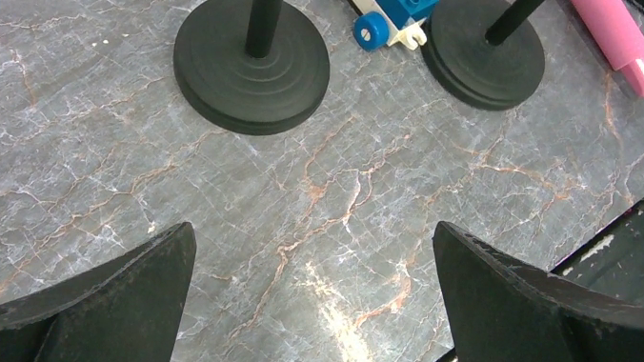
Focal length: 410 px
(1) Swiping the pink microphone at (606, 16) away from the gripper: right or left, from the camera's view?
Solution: Right.
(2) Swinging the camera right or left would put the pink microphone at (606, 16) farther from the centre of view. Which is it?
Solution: Left.
